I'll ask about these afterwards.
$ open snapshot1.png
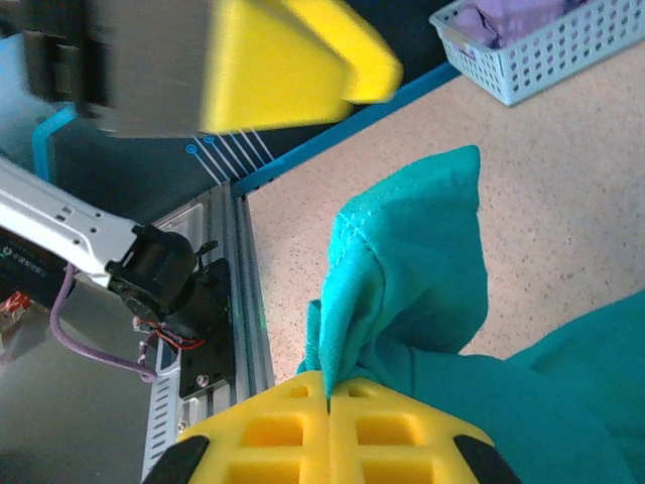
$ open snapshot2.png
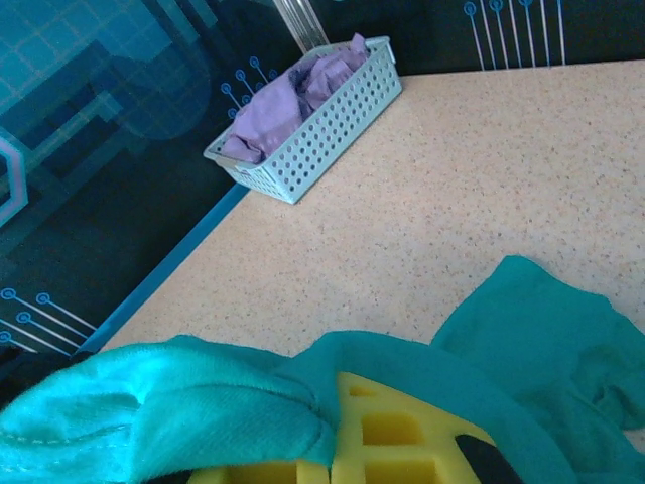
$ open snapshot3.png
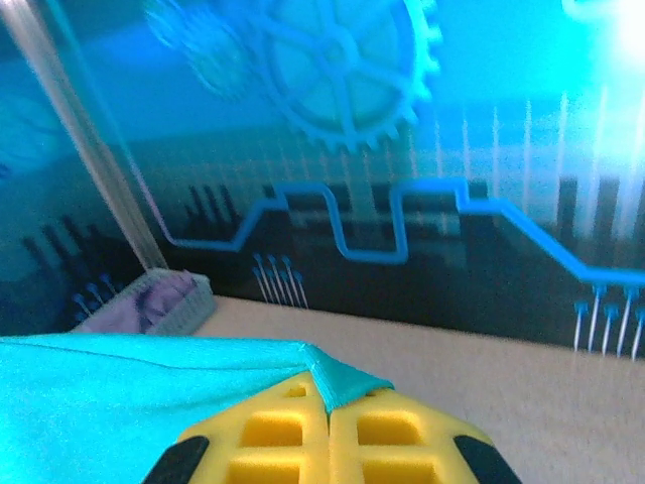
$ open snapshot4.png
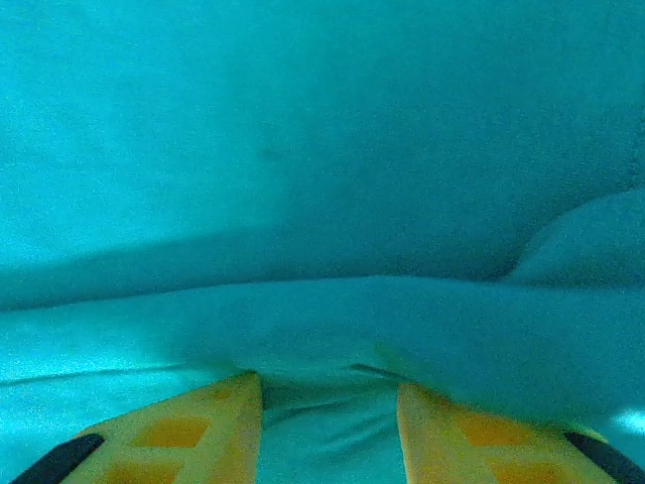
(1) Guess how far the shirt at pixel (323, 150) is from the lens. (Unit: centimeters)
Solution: 8.4
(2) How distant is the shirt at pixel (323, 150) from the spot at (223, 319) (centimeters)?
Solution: 4.3
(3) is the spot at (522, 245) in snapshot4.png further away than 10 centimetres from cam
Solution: no
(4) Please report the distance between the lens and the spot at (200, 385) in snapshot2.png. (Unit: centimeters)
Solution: 6.3
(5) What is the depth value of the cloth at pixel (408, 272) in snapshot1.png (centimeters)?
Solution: 9.7
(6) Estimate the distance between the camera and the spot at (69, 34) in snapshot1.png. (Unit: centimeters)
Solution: 10.8
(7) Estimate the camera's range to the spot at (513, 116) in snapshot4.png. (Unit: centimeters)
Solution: 7.9
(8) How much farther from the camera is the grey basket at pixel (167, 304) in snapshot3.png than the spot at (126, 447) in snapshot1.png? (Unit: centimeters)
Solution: 42.7
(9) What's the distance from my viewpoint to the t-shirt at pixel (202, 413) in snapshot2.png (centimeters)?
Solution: 5.8
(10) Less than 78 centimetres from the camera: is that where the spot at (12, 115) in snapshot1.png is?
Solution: yes
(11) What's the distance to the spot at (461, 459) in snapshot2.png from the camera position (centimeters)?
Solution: 5.6
